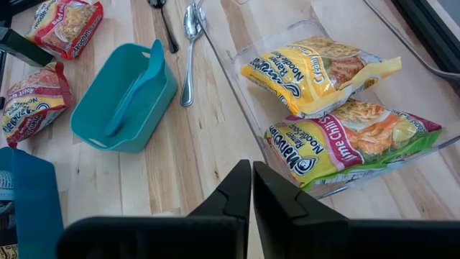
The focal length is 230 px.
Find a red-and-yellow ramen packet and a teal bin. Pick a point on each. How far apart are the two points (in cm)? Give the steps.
Red-and-yellow ramen packet: pixel (333, 147), depth ≈ 19.6 cm
Teal bin: pixel (126, 63), depth ≈ 36.8 cm
Difference in the image plane ≈ 27.8 cm
Depth difference = 36.8 - 19.6 = 17.2 cm
Straight-line distance = sqrt(difference in the image plane^2 + depth difference^2) = sqrt(27.8^2 + 17.2^2) = 32.7 cm
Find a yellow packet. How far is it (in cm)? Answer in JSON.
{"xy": [318, 70], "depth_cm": 23.1}
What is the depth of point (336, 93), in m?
0.219
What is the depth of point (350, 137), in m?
0.197
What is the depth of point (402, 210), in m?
0.244
